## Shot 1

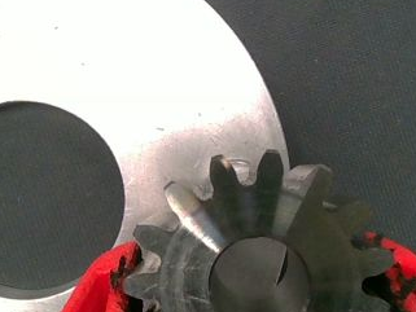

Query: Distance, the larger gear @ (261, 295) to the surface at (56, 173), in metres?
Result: 0.074 m
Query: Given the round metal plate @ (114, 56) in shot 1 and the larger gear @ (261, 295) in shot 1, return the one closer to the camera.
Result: The larger gear
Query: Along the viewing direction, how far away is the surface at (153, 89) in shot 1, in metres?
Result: 0.127 m
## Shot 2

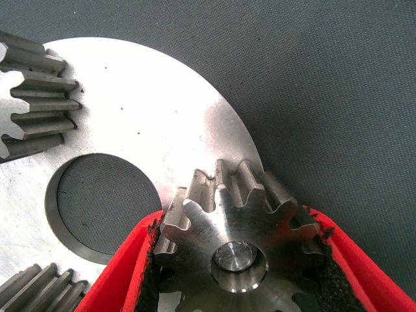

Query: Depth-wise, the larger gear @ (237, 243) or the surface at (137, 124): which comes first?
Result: The larger gear @ (237, 243)
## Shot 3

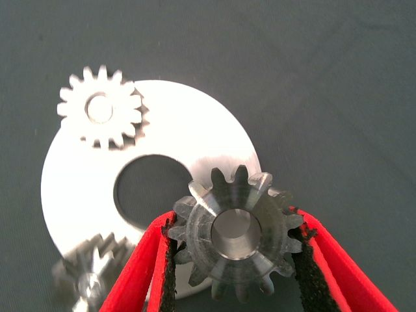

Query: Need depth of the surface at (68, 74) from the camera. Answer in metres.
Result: 0.159 m
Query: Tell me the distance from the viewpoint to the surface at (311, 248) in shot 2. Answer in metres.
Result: 0.073 m
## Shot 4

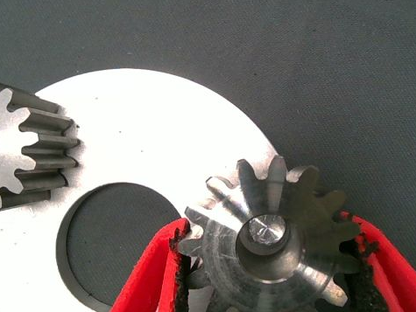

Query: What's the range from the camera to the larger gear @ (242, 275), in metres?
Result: 0.075 m
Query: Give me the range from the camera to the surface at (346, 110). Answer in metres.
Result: 0.132 m
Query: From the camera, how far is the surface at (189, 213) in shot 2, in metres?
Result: 0.070 m
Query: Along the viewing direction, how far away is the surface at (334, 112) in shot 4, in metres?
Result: 0.132 m
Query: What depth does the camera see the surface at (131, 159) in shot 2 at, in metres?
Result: 0.099 m
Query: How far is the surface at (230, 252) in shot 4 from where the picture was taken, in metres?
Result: 0.076 m
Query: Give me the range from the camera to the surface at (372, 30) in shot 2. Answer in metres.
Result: 0.094 m
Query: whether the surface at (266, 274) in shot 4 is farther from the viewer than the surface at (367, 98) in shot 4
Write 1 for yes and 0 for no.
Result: 0
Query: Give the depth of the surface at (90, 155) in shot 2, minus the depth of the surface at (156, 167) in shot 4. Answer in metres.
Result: -0.025 m
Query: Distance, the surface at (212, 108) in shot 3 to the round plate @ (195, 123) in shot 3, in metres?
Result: 0.014 m
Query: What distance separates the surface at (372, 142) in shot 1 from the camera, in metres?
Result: 0.141 m
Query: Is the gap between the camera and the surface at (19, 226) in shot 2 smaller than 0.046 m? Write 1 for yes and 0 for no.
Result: 0
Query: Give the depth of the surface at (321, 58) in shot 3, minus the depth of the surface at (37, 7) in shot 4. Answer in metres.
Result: 0.026 m
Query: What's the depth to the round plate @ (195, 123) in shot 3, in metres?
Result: 0.157 m
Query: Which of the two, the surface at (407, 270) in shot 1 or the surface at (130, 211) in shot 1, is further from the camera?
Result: The surface at (130, 211) in shot 1
